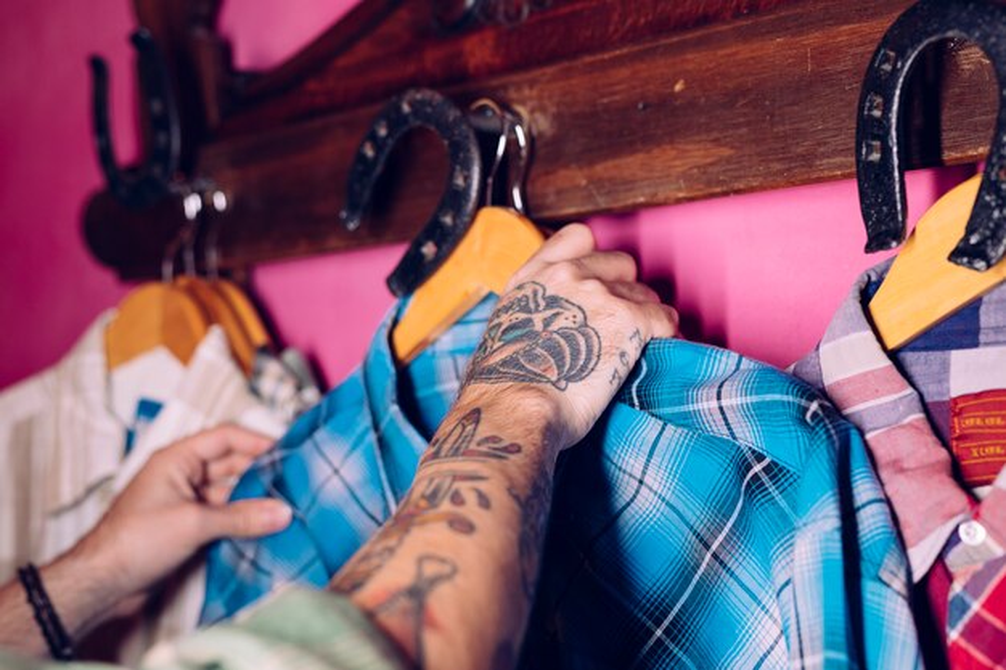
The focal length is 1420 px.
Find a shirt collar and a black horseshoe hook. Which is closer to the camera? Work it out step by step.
Shirt collar: pixel (889, 424), depth ≈ 77.1 cm
Black horseshoe hook: pixel (452, 196), depth ≈ 91.5 cm
Comparison: 77.1 < 91.5
Closer: shirt collar
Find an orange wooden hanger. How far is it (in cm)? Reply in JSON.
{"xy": [474, 254], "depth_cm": 91.9}
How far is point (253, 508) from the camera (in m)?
0.973
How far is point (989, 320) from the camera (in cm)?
76.7
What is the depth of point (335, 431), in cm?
95.7
